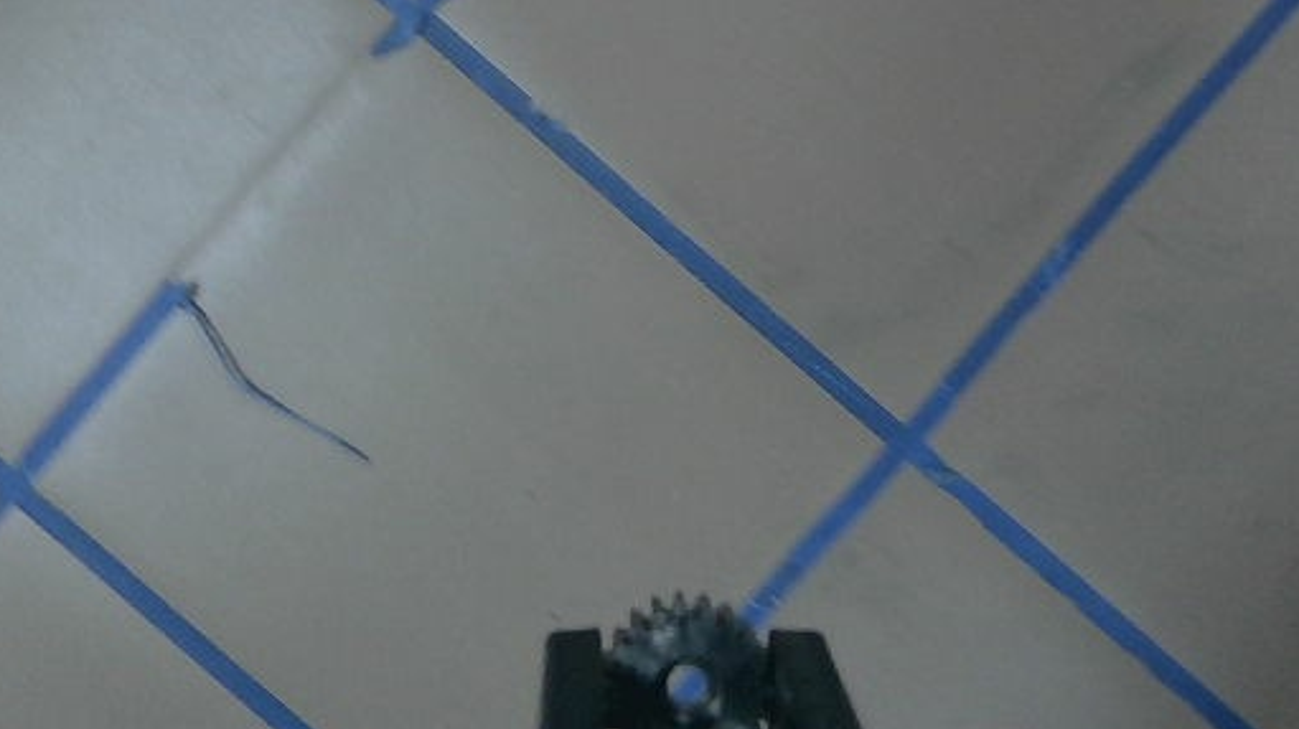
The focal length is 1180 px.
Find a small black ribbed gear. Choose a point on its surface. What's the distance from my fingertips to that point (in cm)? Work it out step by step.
Where the fingertips would meet: pixel (686, 715), depth ~ 16.0 cm
Small black ribbed gear: pixel (680, 727), depth ~ 14.3 cm
Forward = object depth - fingertip depth = 14.3 - 16.0 = -1.7 cm
Right of the fingertips ~ -0.2 cm
Down from the fingertips ~ -0.5 cm
Straight-line distance = sqrt(forward**2 + right**2 + down**2) = sqrt((-1.7)**2 + (-0.2)**2 + (-0.5)**2) = 1.8 cm
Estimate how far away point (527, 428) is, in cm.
45.3
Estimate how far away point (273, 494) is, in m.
0.454
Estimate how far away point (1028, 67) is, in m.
0.447
